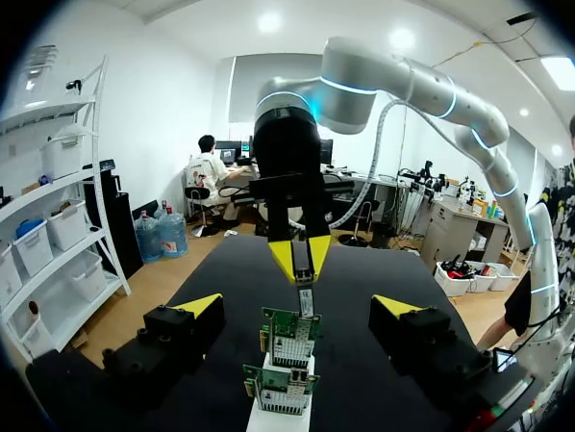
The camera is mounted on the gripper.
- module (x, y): column 306, row 300
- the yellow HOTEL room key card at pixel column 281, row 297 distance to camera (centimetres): Not in this picture
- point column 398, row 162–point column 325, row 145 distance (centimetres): 113
